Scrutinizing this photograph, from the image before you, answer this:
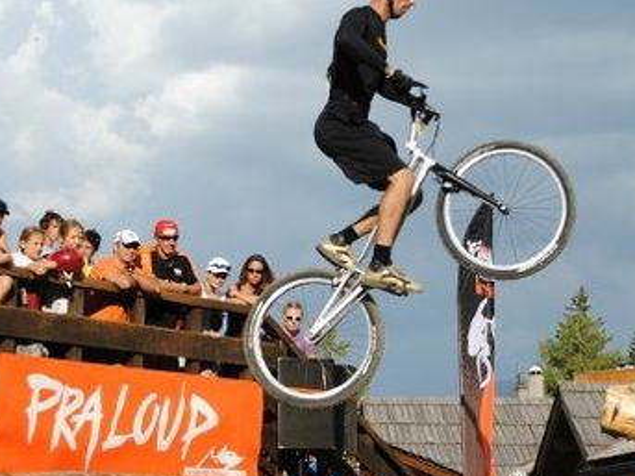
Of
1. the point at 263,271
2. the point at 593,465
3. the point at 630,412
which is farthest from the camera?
the point at 593,465

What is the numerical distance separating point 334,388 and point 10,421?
236cm

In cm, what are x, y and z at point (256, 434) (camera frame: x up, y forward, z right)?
(-162, 1225, -50)

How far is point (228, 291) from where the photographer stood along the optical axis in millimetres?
12841

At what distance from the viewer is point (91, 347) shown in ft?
37.2

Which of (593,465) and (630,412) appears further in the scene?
(593,465)

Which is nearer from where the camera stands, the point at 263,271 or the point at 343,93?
the point at 343,93

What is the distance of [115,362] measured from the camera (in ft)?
38.8

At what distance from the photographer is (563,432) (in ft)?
81.1

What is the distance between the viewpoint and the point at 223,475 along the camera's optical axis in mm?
12040

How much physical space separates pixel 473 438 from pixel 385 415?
22500 millimetres

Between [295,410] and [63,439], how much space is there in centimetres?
211

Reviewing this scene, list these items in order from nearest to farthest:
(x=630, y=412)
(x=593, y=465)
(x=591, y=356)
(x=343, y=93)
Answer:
1. (x=630, y=412)
2. (x=343, y=93)
3. (x=593, y=465)
4. (x=591, y=356)

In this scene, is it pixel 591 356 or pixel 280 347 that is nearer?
pixel 280 347

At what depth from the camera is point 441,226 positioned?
9.56 m

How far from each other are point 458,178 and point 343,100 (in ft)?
3.07

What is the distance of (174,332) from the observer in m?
11.8

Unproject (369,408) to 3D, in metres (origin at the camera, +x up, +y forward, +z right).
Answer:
(-3.78, 33.00, 1.15)

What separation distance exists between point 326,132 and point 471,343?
6.82 feet

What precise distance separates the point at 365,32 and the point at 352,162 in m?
0.79

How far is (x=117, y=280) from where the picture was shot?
11553 mm

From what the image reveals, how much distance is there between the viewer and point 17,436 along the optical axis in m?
10.8

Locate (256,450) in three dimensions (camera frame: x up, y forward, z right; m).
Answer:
(-1.75, 12.22, -0.50)
